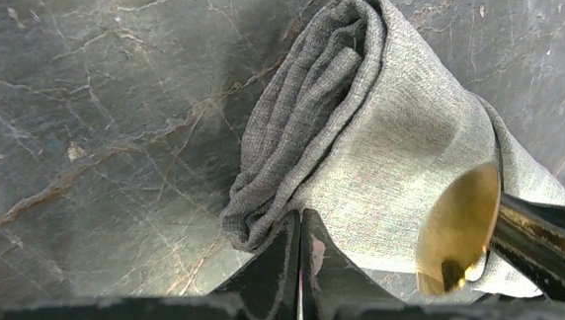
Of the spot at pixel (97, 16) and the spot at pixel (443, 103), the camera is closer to the spot at pixel (97, 16).
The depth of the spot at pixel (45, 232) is 4 inches.
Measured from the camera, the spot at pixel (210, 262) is 6 inches away.
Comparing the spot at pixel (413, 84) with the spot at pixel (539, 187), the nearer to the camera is the spot at pixel (413, 84).
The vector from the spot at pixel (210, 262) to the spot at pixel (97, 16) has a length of 3 inches.
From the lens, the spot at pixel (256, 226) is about 5 inches away.
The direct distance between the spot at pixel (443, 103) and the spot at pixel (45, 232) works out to 5 inches.
